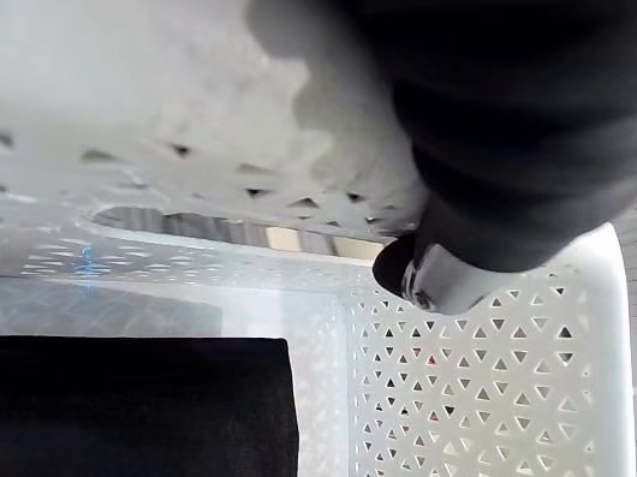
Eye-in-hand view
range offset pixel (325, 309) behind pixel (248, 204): 6.5 inches
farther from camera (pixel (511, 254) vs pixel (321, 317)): pixel (321, 317)
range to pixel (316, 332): 9.3 inches
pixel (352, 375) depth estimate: 9.5 inches
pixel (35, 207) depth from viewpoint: 2.9 inches
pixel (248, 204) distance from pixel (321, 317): 6.9 inches
